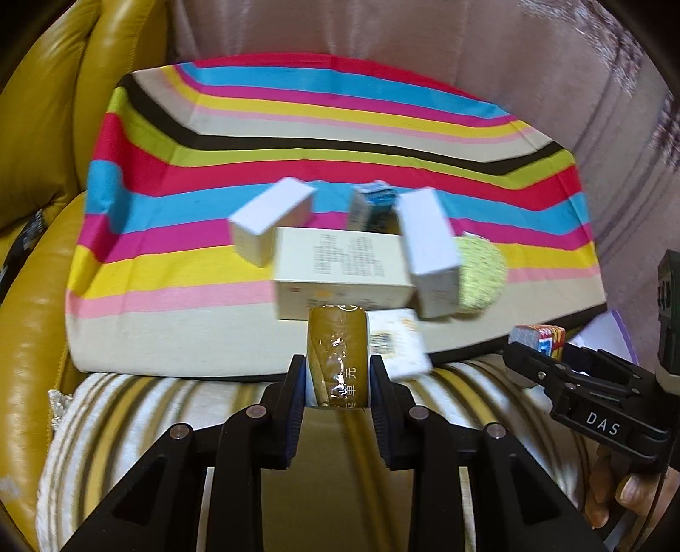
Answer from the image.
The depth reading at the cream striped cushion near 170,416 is 12 centimeters.
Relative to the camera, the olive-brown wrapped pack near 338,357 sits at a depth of 11 centimeters.
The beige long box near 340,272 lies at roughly 17 centimeters from the camera.
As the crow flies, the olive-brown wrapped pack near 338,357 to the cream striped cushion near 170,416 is 11 centimeters.
